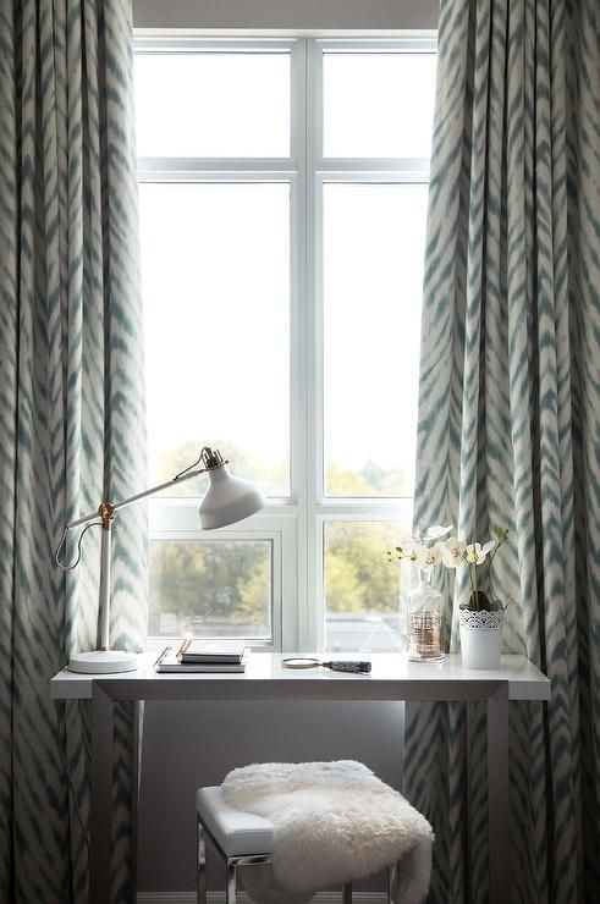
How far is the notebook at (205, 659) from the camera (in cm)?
236.3
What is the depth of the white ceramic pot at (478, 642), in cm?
241.0
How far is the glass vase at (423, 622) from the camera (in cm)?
251.6
